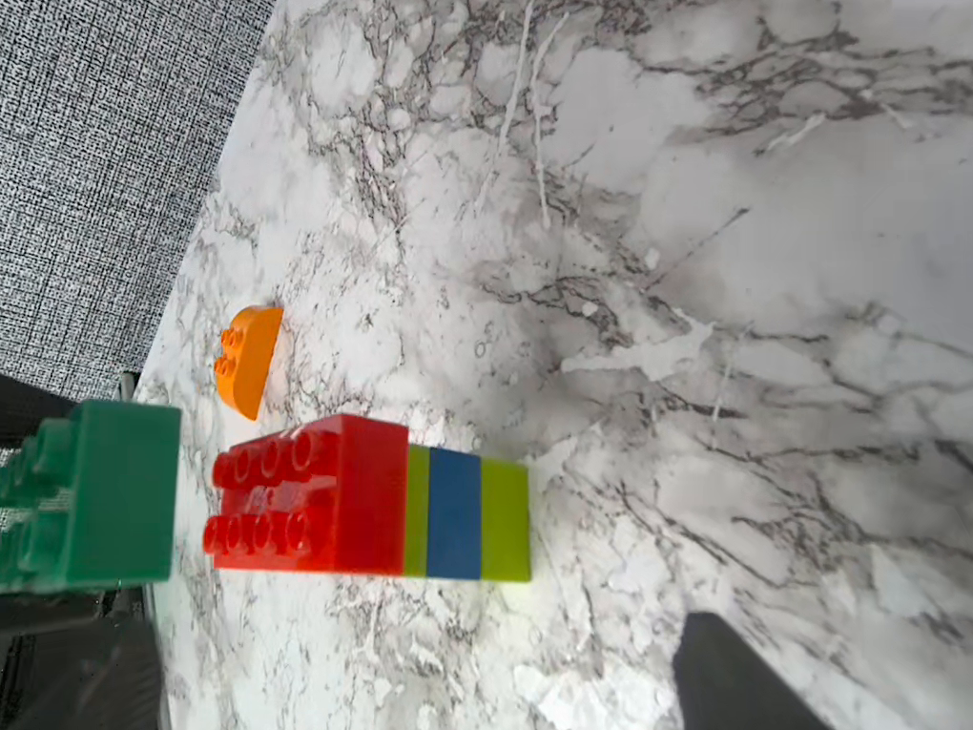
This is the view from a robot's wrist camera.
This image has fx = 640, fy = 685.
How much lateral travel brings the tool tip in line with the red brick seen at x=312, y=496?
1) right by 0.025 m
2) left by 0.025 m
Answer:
2
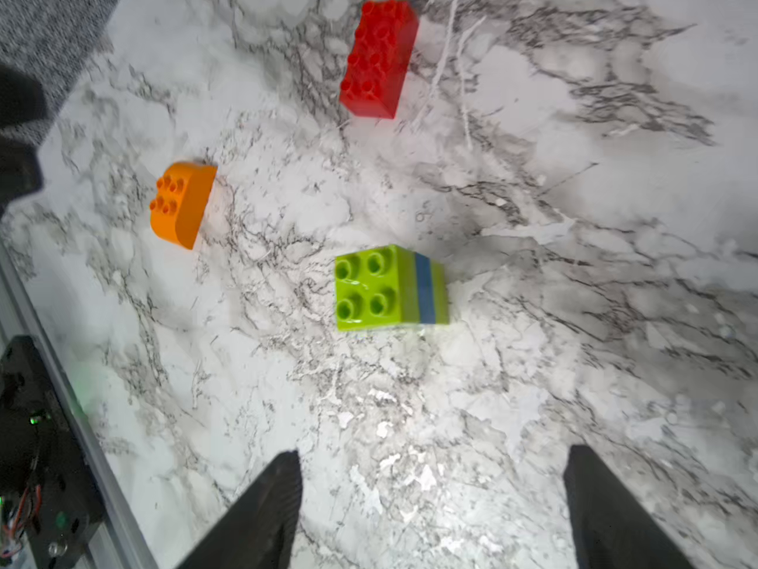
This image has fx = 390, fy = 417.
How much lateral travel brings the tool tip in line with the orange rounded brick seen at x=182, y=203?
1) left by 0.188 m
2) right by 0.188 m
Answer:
1
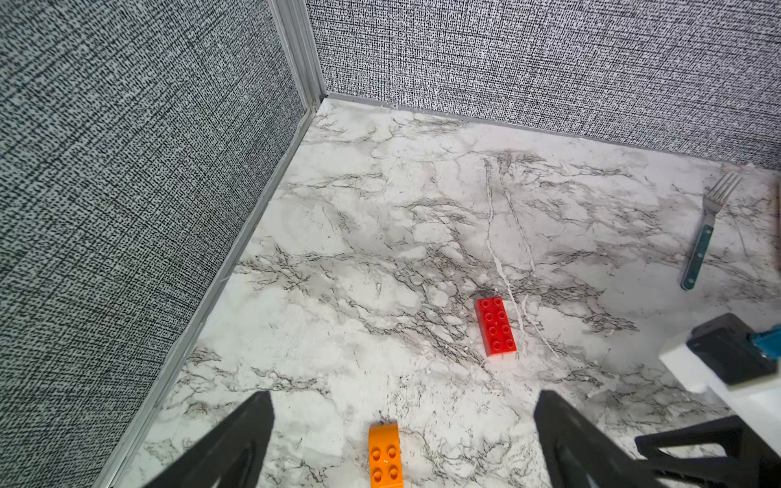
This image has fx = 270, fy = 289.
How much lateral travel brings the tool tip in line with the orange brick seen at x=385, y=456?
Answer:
left by 0.014 m
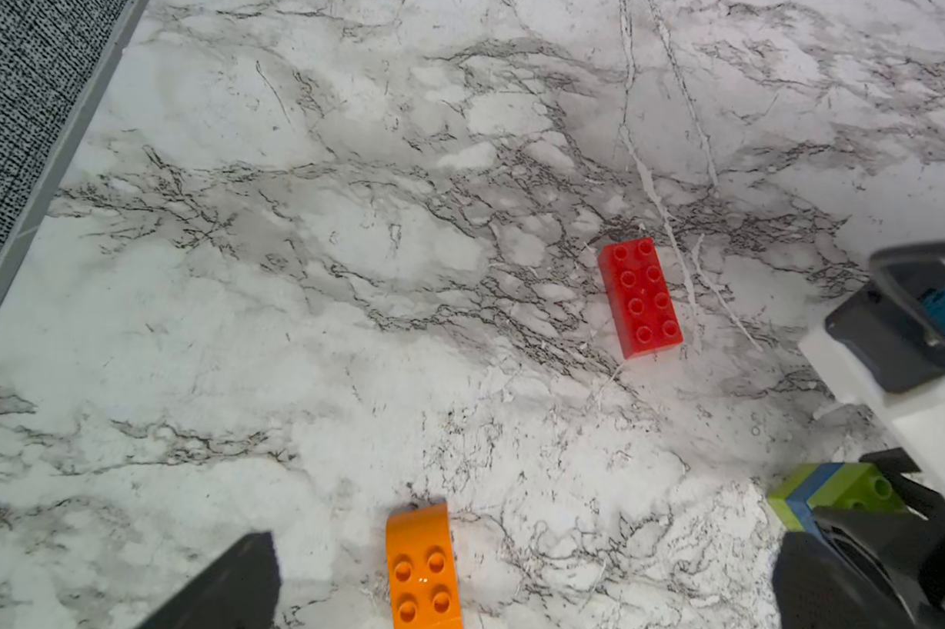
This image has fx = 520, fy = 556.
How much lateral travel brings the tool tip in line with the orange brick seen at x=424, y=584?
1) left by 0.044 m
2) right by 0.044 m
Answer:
1
